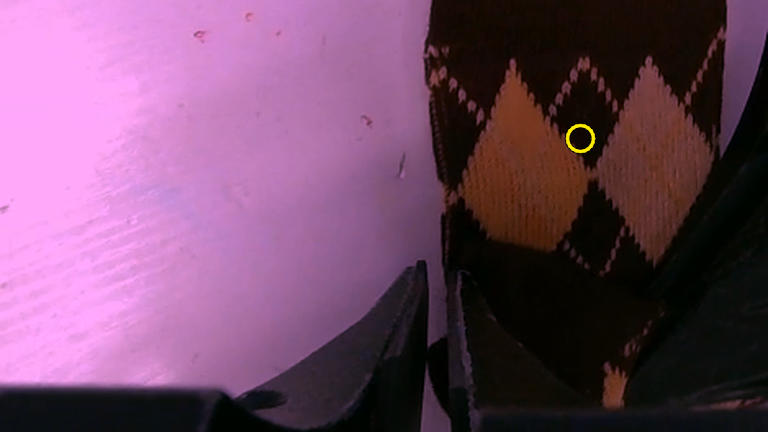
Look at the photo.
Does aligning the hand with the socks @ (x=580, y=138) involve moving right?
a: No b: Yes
b
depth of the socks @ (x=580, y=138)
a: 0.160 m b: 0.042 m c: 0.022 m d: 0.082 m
a
